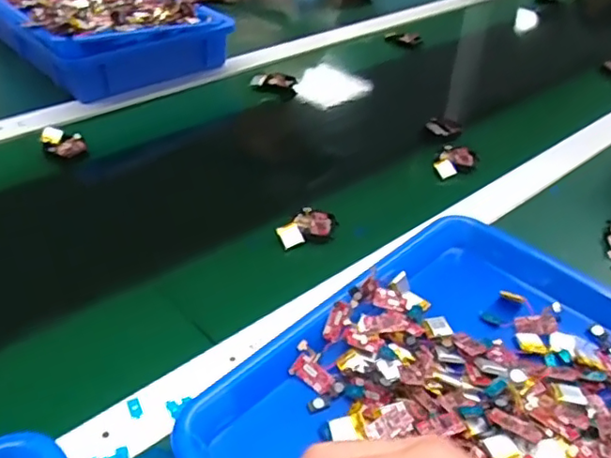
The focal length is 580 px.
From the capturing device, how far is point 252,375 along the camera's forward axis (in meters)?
0.388

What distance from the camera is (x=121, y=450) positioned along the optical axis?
365 millimetres

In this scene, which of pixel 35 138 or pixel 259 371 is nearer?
pixel 259 371

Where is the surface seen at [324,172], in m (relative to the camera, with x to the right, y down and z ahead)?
(0.043, -0.131, 1.347)

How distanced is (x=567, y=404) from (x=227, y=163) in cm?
86.2

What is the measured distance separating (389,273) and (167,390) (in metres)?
0.201

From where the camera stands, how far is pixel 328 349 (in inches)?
16.68

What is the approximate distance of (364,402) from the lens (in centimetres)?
39.0

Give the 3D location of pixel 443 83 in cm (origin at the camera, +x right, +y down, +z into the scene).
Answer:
(30.7, -32.3, 129.6)

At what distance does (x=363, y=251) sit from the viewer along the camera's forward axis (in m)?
0.552

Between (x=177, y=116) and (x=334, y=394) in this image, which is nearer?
(x=334, y=394)

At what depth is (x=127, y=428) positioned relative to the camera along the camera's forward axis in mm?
378

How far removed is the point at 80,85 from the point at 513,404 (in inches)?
23.32

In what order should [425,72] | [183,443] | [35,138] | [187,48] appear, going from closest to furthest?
[183,443] < [35,138] < [187,48] < [425,72]

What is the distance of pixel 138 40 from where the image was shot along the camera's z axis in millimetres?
713

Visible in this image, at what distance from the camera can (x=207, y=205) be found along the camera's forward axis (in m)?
1.104

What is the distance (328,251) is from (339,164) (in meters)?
0.833

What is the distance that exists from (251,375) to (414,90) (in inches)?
42.91

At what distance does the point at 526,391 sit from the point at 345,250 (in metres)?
0.209

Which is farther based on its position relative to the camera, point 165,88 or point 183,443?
point 165,88

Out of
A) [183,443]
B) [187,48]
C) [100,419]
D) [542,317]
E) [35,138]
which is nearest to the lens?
[183,443]

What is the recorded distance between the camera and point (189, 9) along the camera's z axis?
79.4 cm

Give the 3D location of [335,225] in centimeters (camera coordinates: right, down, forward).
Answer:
(2.8, -0.3, 55.0)
